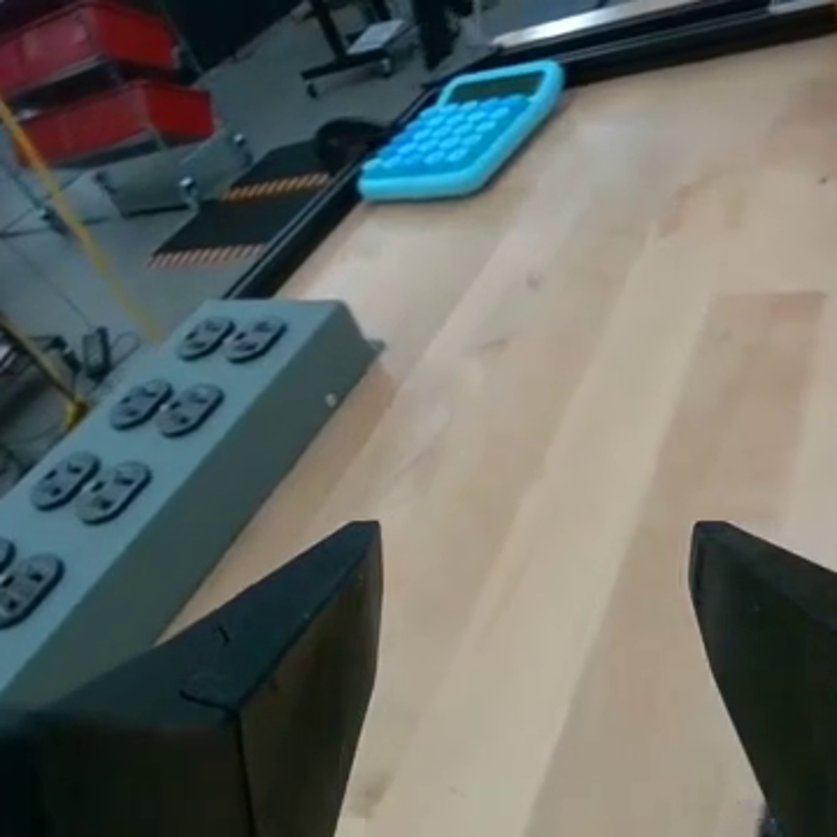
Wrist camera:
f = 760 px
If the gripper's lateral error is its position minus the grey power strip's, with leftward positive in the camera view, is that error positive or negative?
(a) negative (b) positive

(a) negative

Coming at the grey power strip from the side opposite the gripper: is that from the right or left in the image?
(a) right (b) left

(b) left

